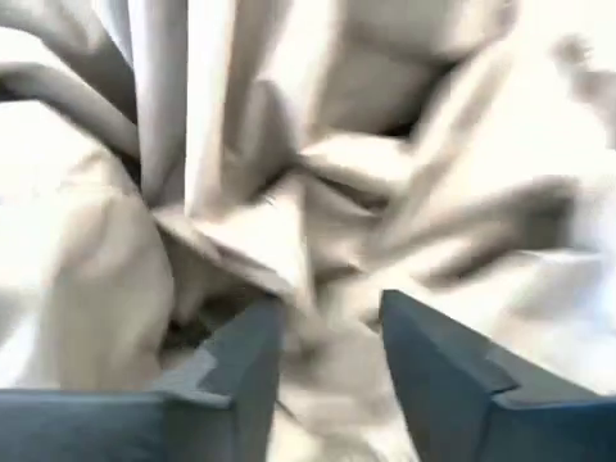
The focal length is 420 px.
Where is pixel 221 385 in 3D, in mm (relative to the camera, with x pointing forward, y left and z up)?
(59, 13, -22)

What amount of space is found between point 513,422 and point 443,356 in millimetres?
19

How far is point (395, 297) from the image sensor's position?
9.9 cm

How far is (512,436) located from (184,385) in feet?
0.15

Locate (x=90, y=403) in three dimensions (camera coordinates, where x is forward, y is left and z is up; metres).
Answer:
(0.033, 0.018, -0.014)

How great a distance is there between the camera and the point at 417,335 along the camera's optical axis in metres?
0.08

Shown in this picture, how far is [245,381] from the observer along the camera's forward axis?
0.207ft

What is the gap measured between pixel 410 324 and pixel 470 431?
2.5 cm

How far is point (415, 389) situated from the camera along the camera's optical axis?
84mm

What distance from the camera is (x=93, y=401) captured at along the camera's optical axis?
0.113 ft

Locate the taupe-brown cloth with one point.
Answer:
[312,276]

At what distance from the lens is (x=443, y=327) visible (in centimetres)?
8.1

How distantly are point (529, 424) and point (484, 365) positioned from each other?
0.053 ft

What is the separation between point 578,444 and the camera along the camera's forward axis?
4.3 cm

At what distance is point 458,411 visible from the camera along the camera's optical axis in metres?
0.07
